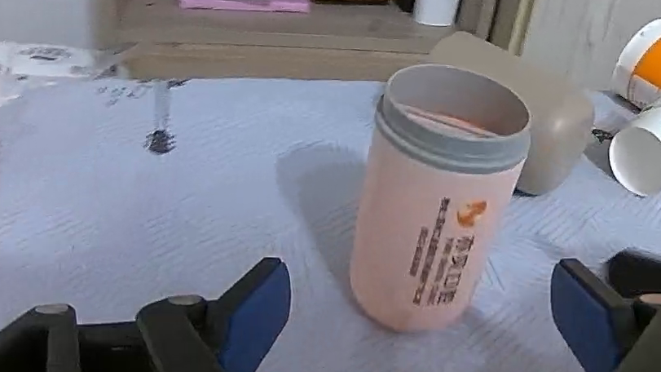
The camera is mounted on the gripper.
Which is nearer the right edge of the frame, the pink cup at (449, 148) or the orange cup at (658, 59)?
the orange cup
Which direction should the pink cup at (449, 148) be nudged, right or left, to bring it sideways toward the orange cup at (658, 59) in the picture?
right
